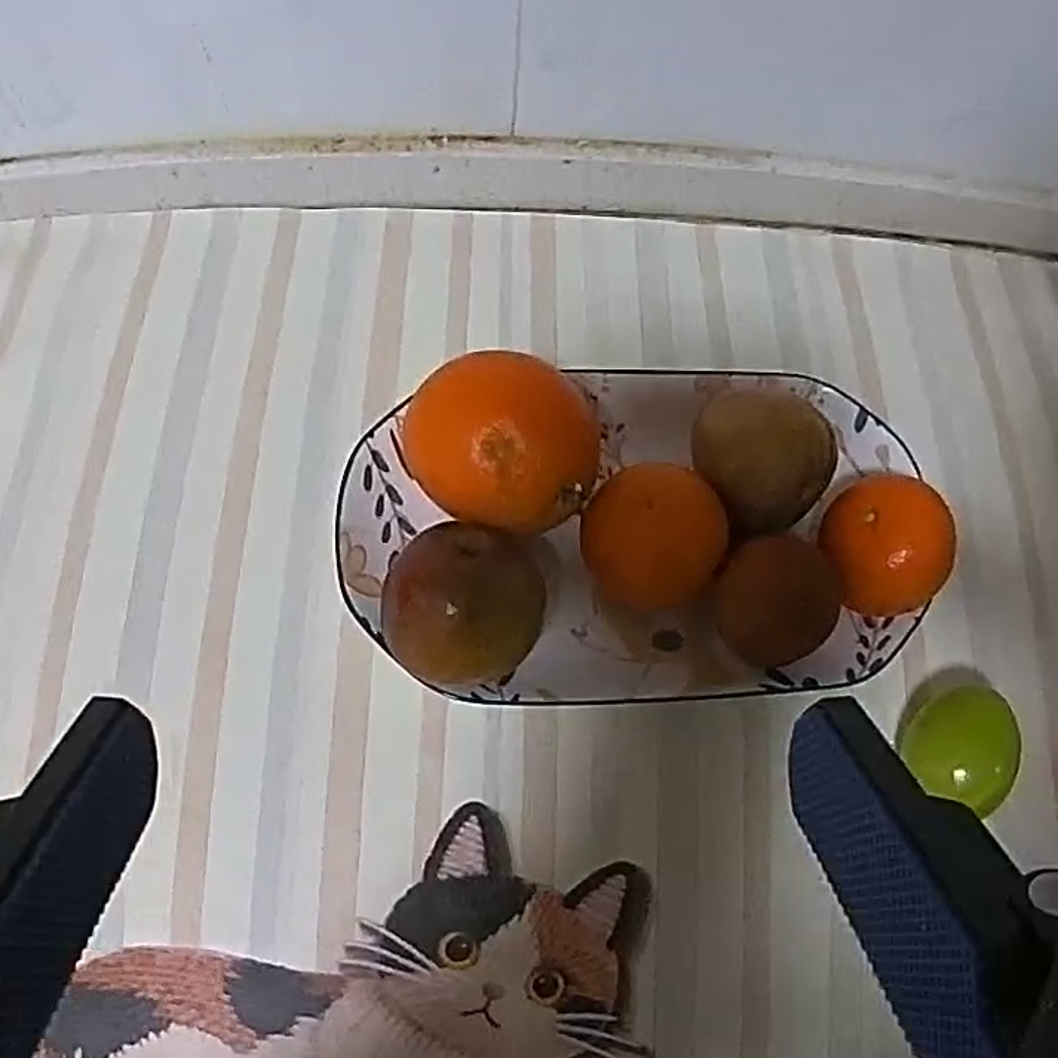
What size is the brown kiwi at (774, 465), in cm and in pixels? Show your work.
Actual span ~ 6.3 cm
Edge pixels: (727, 391), (805, 514)
Span in the image = sqrt((805 - 727)**2 + (514 - 391)**2) = 146 px
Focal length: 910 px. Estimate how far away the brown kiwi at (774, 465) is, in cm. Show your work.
Depth = focal length * actual span / span in the image = 910 * 6.3 / 146 = 39.3 cm
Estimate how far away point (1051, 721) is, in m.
0.368
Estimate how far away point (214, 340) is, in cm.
46.7
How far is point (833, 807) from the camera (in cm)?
9.8
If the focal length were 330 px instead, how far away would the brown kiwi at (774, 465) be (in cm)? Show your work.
Depth = focal length * actual span / span in the image = 330 * 6.3 / 146 = 14.2 cm
